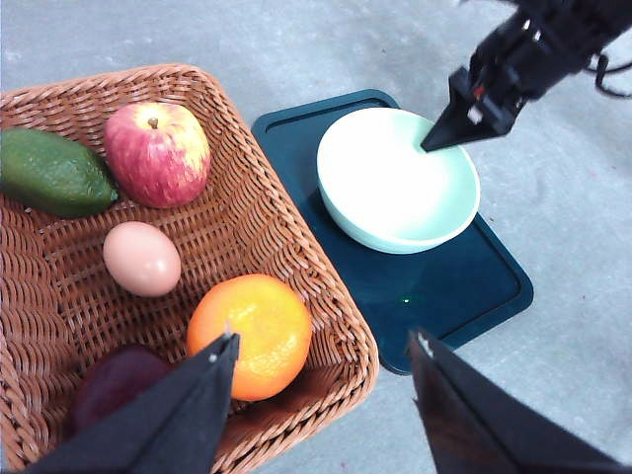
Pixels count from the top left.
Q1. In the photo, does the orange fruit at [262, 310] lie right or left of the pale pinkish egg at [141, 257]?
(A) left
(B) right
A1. B

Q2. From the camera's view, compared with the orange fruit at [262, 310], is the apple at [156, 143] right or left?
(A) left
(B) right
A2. A

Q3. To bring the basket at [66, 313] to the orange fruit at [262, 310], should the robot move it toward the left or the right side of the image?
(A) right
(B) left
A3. A

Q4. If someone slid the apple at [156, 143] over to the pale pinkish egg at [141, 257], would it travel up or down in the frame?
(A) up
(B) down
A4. B

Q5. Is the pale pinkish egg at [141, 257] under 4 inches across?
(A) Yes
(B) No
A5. A

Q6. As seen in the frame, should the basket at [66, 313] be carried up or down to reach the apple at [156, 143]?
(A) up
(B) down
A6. A

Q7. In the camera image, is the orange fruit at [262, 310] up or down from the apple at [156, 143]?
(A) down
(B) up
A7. A

